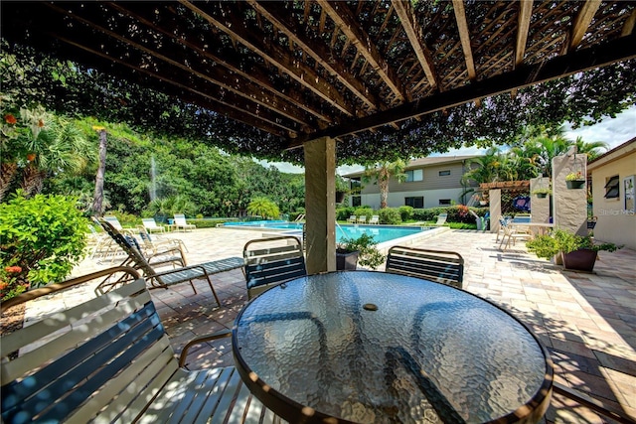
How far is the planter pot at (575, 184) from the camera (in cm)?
469.9
